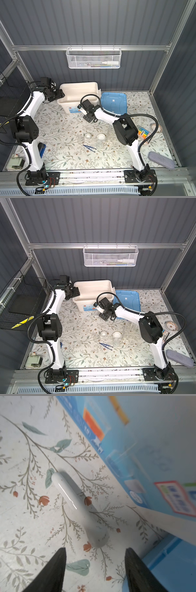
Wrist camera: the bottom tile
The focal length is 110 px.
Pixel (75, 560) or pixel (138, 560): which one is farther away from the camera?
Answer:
pixel (75, 560)
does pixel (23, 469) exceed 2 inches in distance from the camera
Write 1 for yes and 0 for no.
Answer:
1
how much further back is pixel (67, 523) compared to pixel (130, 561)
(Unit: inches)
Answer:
roughly 2.2 inches
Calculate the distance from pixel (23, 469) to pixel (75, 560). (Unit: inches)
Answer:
roughly 4.7 inches
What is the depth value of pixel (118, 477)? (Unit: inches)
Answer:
roughly 5.1 inches
